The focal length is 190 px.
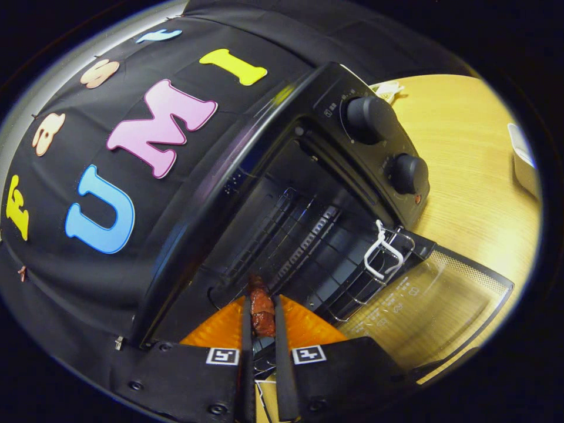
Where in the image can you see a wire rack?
(305, 247)

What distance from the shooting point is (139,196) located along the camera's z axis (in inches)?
21.04

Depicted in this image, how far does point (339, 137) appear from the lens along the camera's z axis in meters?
0.108

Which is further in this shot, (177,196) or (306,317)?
(177,196)

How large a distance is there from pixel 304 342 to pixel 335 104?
0.503ft

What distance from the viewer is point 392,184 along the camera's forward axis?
142mm

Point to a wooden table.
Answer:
(465, 175)

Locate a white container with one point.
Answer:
(523,161)

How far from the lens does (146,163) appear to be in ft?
1.720

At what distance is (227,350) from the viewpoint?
0.056 metres

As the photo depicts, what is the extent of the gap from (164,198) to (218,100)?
18.09 inches

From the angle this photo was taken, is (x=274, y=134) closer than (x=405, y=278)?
Yes

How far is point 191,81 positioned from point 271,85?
1.048 feet

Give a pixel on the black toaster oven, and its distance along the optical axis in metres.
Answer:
(288,135), 0.096 metres

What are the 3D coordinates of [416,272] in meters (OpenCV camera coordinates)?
(0.146, 0.071, 0.158)

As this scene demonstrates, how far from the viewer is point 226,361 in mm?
48

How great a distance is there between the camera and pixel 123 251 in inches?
20.77

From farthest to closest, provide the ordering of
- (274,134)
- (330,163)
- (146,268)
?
(146,268), (330,163), (274,134)

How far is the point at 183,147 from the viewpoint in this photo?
0.566m

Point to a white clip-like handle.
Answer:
(380, 251)

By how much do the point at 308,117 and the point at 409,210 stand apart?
0.145m

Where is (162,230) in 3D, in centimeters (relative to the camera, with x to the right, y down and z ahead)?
(-42.3, 7.3, 58.8)
